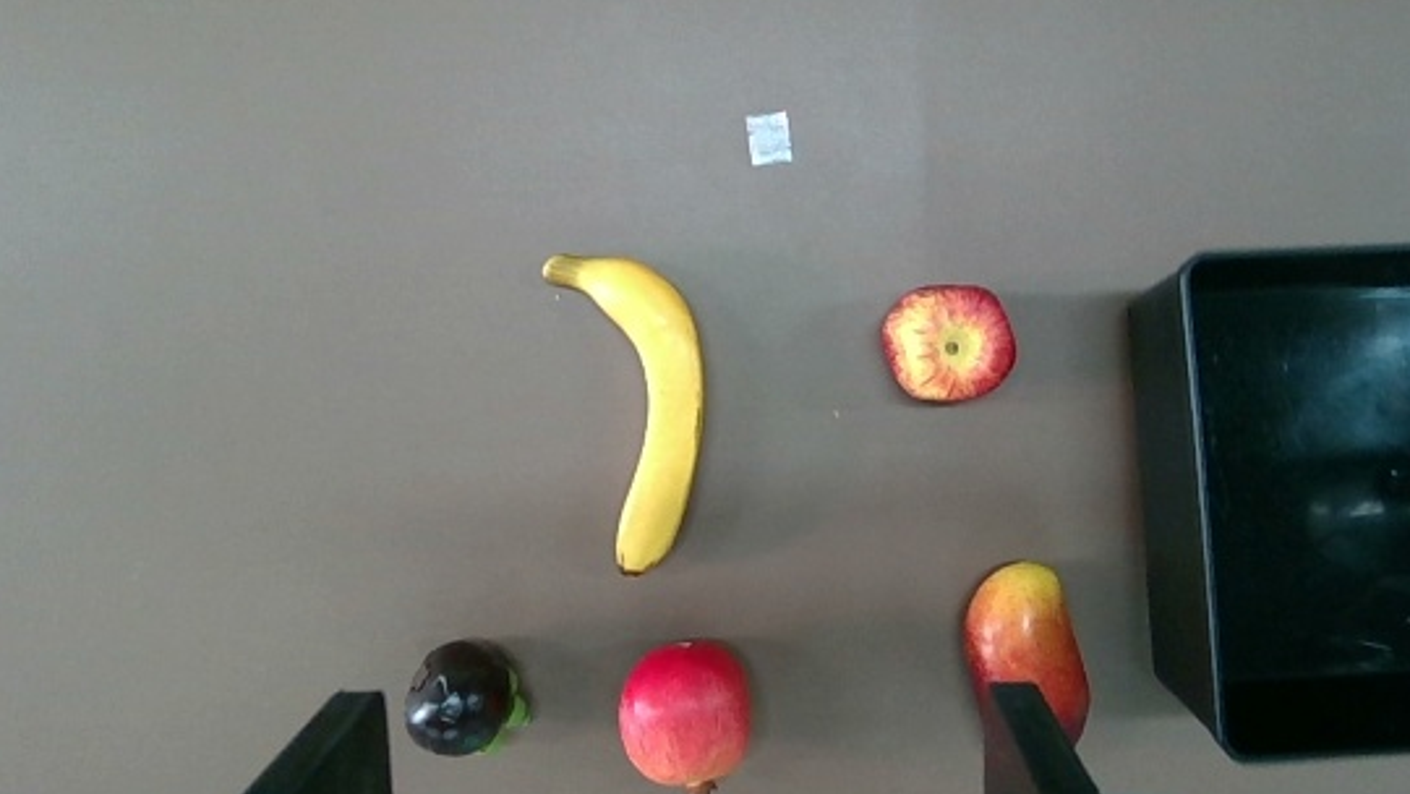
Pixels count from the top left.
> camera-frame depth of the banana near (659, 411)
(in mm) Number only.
579
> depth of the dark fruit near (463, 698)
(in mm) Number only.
569
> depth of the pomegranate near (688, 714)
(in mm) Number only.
555
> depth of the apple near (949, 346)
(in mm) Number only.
550
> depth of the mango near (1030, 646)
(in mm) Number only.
561
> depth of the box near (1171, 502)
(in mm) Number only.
546
